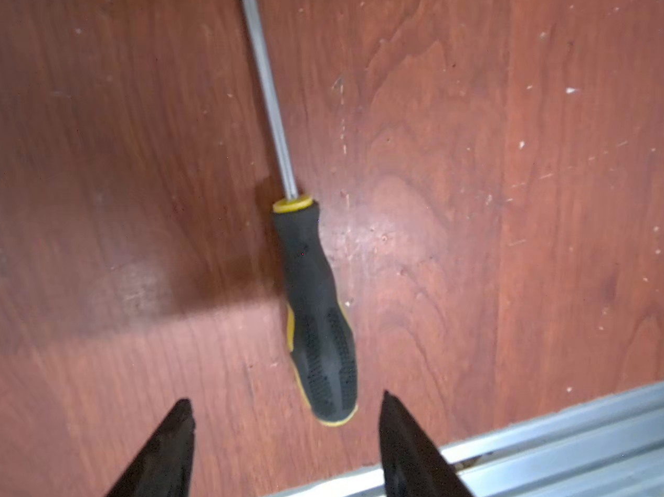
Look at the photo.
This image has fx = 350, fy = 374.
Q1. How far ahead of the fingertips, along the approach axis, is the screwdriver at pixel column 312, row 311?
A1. 3.7 cm

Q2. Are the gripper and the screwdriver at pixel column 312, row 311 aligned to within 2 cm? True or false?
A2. true

